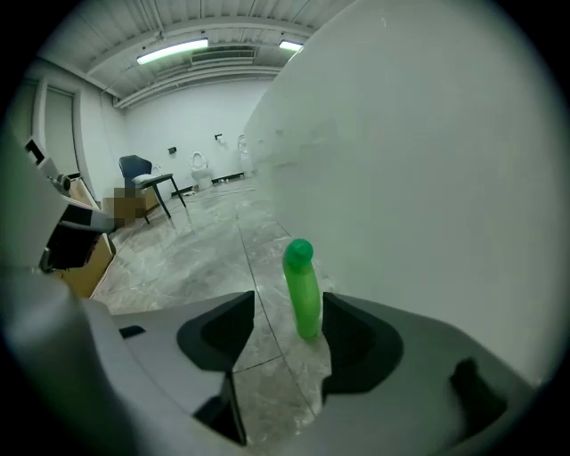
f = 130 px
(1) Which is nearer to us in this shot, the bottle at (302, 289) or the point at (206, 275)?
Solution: bottle at (302, 289)
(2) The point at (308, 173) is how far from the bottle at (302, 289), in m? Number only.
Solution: 0.27
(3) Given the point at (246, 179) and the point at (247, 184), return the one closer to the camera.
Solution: point at (247, 184)
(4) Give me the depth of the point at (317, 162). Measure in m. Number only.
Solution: 0.28
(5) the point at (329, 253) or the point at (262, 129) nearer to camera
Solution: point at (329, 253)
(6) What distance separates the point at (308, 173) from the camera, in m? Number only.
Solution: 0.32
